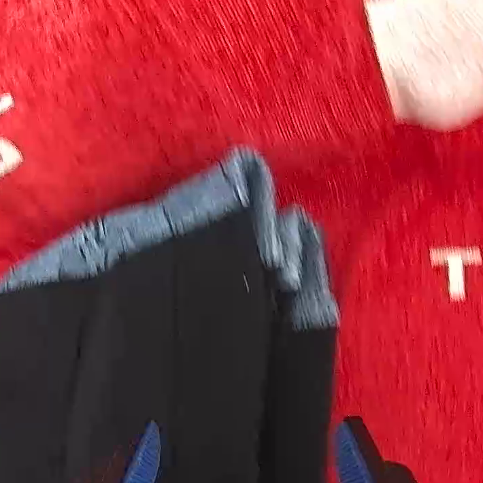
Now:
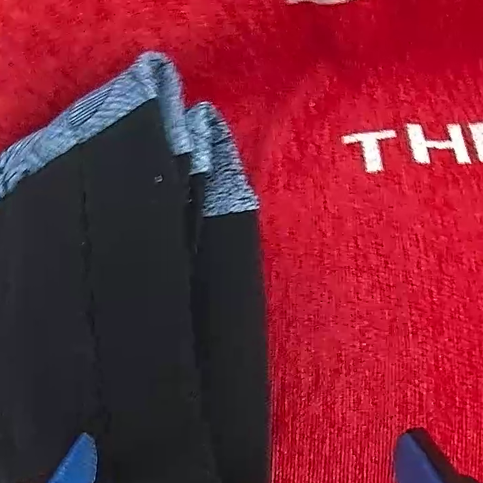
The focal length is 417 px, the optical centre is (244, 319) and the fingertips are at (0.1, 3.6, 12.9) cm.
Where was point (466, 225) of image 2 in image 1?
out of view
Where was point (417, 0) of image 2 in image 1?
out of view
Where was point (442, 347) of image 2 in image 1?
out of view
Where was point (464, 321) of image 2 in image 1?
out of view
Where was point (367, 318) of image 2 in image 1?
[429, 442]
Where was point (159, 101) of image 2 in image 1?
[253, 210]
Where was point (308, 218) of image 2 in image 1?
[388, 338]
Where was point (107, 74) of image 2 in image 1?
[206, 162]
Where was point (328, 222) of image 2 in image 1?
[406, 344]
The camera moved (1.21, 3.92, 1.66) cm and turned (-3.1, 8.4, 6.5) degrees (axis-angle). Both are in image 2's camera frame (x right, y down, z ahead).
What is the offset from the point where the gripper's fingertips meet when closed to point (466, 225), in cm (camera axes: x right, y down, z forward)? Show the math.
Match in image 1: out of view, so can't triangulate
Depth by eye ≈ 16.6 cm
Right of the camera ≈ 10.0 cm
Down from the camera ≈ -4.3 cm
Offset = (right, down, depth) - fingertips = (10.0, -4.3, 16.6) - (0.1, 3.6, 12.9) = (9.9, -7.9, 3.7) cm
Would closing now pinch that exact spot? no
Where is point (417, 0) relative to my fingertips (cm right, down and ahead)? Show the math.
Match in image 1: out of view, so can't triangulate
Depth by eye ≈ 13.9 cm
Right of the camera ≈ 8.1 cm
Down from the camera ≈ -14.9 cm
Offset = (right, down, depth) - fingertips = (8.1, -14.9, 13.9) - (0.1, 3.6, 12.9) = (8.0, -18.5, 1.0) cm
Would closing now pinch that exact spot? no
